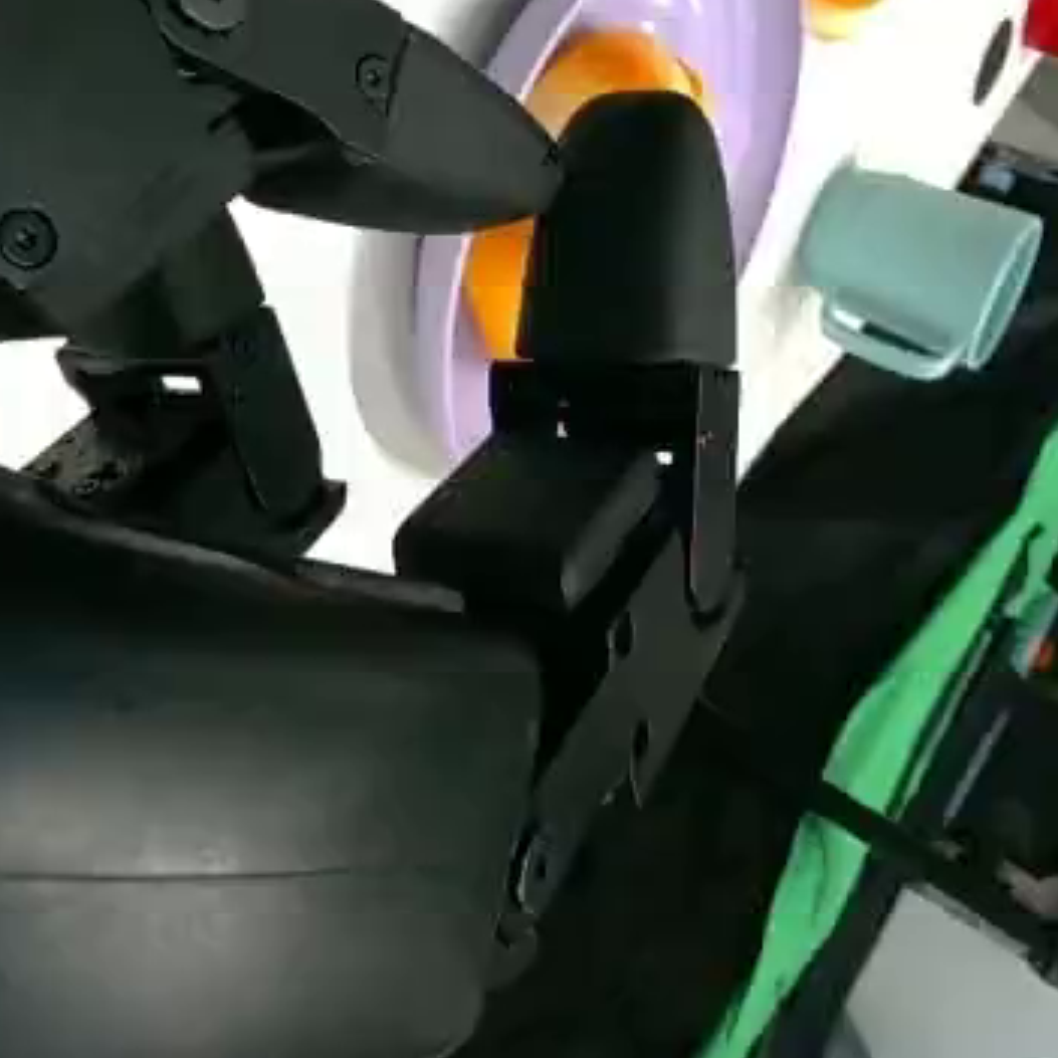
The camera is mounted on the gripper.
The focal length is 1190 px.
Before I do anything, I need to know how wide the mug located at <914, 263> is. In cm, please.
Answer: 11.3
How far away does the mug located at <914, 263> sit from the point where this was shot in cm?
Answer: 54.9
